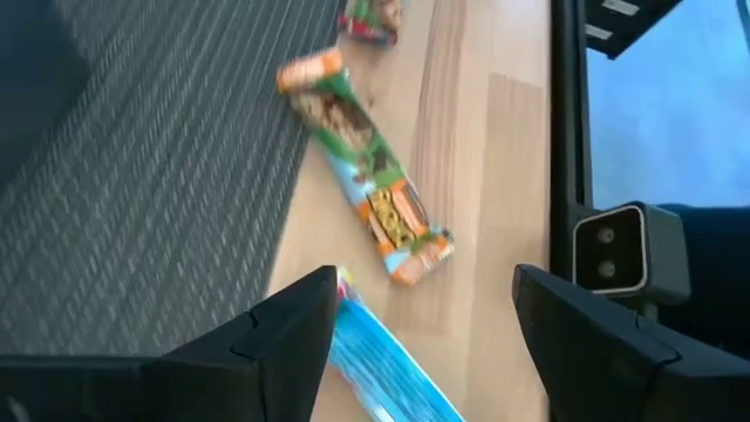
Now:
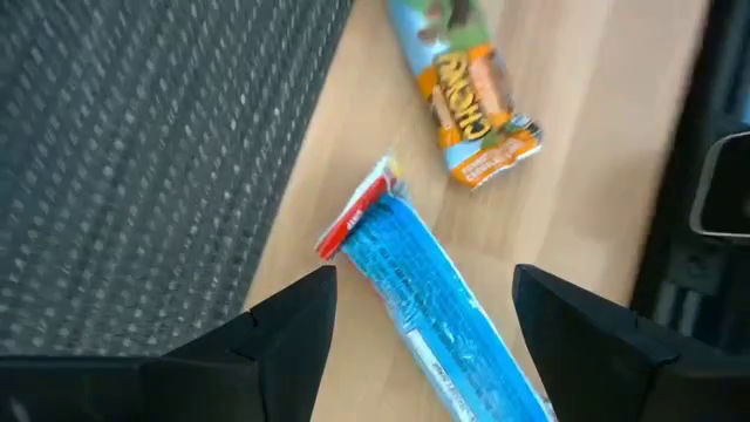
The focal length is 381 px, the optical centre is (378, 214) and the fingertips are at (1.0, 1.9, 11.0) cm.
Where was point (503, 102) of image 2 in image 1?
[421, 219]
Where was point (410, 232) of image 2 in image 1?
[366, 326]
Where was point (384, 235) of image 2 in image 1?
[347, 332]
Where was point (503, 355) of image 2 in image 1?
[453, 417]
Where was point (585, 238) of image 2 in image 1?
[504, 309]
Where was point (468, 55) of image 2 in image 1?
[390, 190]
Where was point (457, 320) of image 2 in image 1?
[412, 392]
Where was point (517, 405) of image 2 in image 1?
out of view
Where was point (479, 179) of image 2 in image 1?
[414, 278]
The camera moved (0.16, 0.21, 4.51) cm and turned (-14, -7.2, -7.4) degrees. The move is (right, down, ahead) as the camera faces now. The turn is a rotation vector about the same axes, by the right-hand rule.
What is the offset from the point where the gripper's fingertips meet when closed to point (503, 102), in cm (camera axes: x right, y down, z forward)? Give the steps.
In image 1: (421, 219)
Lens distortion: small
Corrected for the turn = (421, 219) rotated by (14, 7.2, 7.4) degrees = (477, 133)
Shift in y = 133 - 102 = 31 px
Pixels from centre = 133 - 214 = -81 px
Depth = (focal length × move down - pixels from centre × move ahead) / shift = (381 × 0.21 - (-81) × 4.51) / 31 = (80.01 - (-365.31)) / 31 = 445.32 / 31 = 14.4 cm
Right of the camera = (x - centre x) × depth / focal length = (503 - 378) × 14.4 / 381 = 4.7 cm
Down from the camera = (y - centre y) × depth / focal length = (102 - 214) × 14.4 / 381 = -4.2 cm
Offset = (right, down, depth) - fingertips = (4.7, -4.2, 14.4) - (1.0, 1.9, 11.0) = (3.7, -6.1, 3.4) cm
Would the fingertips close on that exact spot? no
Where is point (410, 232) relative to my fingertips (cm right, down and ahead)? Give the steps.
In image 1: (366, 326)
Lens distortion: small
Corrected for the turn = (366, 326) rotated by (14, 7.2, 7.4) degrees = (406, 231)
Shift in x = 406 - 410 = -4 px, too small to triangulate
Depth ≈ 12.9 cm
Right of the camera = (x - centre x) × depth / focal length = (410 - 378) × 12.9 / 381 = 1.1 cm
Down from the camera = (y - centre y) × depth / focal length = (232 - 214) × 12.9 / 381 = 0.6 cm
Offset = (right, down, depth) - fingertips = (1.1, 0.6, 12.9) - (1.0, 1.9, 11.0) = (0.1, -1.3, 1.9) cm
Would the fingertips close on that exact spot? no
